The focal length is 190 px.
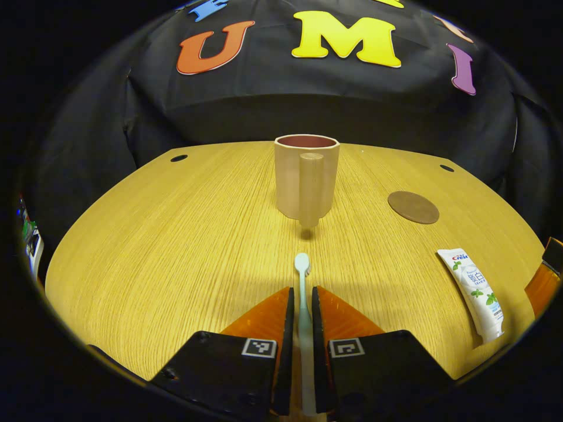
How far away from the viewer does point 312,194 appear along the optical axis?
165 millimetres

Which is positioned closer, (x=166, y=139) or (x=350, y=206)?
(x=350, y=206)

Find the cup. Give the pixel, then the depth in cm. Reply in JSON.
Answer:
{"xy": [307, 179], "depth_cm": 15.8}

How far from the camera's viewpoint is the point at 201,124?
0.51m

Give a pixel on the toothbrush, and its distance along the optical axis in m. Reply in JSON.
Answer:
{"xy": [302, 275], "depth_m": 0.152}

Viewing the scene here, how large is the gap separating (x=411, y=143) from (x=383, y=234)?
510 mm

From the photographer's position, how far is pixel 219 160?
0.42 metres

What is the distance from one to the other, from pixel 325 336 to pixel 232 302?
0.299ft

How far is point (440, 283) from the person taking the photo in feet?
0.41

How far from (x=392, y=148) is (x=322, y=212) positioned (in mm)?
470

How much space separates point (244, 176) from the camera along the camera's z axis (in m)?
0.34

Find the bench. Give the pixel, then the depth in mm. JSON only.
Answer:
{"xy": [177, 247], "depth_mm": 190}

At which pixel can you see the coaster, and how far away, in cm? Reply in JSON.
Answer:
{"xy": [414, 207], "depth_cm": 23.6}

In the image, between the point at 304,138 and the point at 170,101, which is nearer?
the point at 304,138

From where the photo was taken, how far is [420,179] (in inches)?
12.41

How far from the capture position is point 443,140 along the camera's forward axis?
430mm

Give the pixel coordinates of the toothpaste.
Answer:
(474, 292)

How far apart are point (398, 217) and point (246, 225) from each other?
7.92 inches

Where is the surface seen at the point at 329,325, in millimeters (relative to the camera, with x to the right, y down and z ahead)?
(24, 72, 83)

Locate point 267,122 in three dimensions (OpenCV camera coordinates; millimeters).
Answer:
(-50, -298, 499)

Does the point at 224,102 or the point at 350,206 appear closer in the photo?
the point at 350,206

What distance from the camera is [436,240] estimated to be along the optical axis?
0.18m
